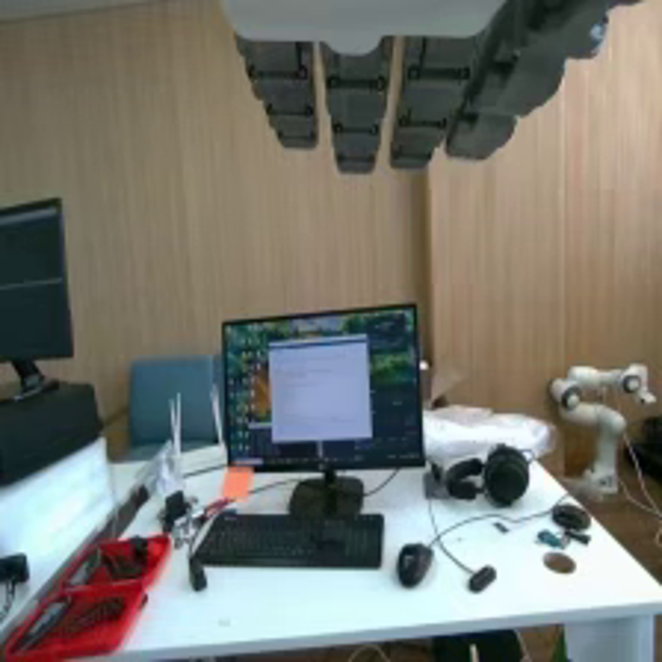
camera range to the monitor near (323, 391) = 1.09 metres
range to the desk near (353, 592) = 0.81 metres
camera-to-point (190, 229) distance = 2.74 metres
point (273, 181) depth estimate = 2.72 metres
